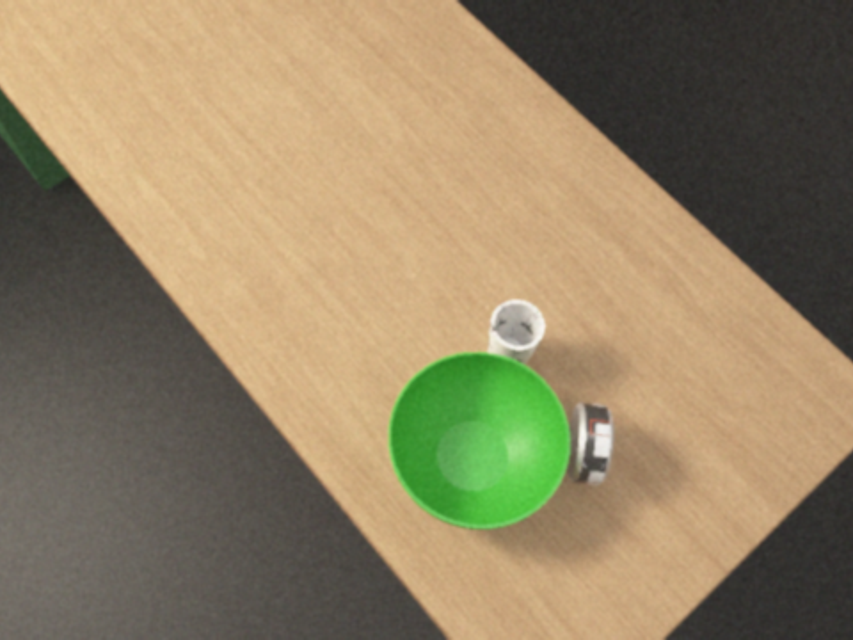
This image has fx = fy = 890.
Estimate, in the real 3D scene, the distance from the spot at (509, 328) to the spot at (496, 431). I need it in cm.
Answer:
12
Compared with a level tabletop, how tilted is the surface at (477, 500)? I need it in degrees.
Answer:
34
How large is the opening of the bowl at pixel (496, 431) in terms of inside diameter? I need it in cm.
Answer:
18
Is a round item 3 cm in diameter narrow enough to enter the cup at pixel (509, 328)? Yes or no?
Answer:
Yes.
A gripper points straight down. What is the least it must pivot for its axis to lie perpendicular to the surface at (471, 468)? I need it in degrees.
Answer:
0
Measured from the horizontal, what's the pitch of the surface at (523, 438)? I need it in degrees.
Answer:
37
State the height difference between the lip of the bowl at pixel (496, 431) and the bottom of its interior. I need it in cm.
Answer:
7
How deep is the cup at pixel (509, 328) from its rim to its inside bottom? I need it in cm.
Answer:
9
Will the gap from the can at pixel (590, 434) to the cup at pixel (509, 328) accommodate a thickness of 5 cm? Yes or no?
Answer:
Yes.
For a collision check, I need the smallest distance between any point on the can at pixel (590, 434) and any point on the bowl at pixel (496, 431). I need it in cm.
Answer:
1
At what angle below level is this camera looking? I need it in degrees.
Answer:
66
